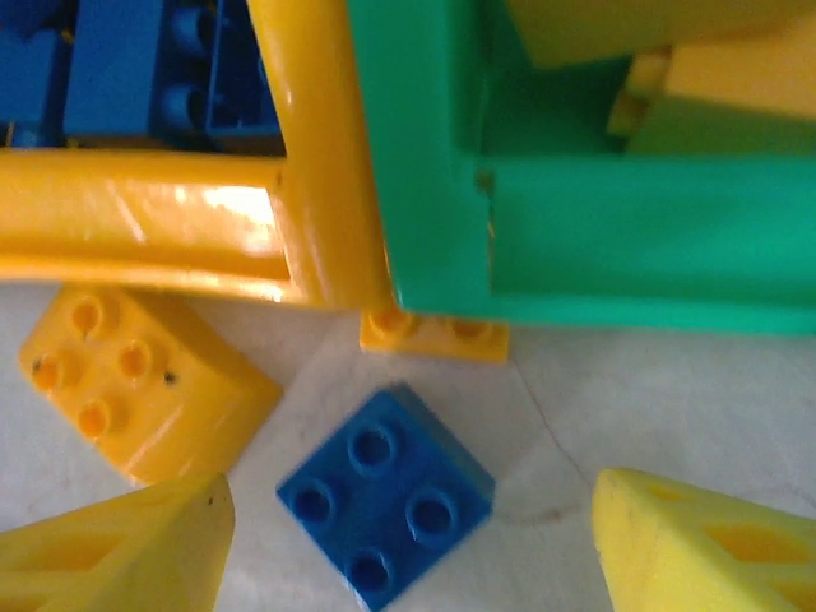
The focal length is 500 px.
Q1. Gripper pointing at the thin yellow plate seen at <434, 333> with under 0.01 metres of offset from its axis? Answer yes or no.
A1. No

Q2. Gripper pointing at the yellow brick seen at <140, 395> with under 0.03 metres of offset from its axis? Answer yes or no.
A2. No

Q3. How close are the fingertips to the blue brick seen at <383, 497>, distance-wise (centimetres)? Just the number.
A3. 0.5

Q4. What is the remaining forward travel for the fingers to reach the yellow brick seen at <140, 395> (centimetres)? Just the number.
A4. 2.1

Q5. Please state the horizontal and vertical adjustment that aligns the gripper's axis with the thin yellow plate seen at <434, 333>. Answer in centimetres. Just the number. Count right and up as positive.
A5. 0.5, 2.2

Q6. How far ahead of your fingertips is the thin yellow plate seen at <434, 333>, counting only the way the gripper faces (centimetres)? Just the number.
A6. 2.2

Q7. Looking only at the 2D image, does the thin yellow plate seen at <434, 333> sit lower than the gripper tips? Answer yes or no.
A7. No

